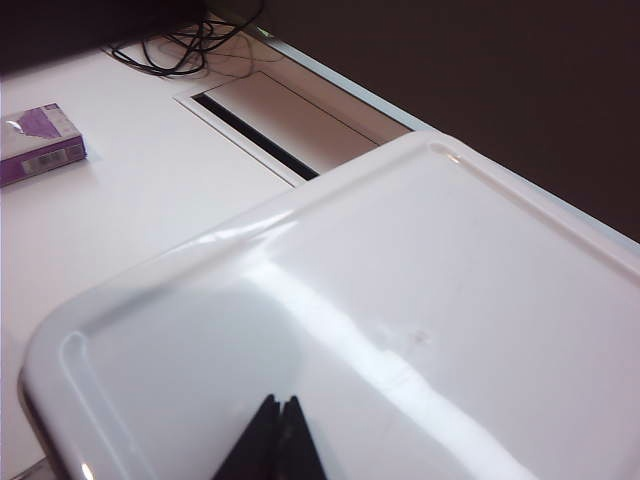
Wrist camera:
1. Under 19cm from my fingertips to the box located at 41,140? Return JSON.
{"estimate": false}
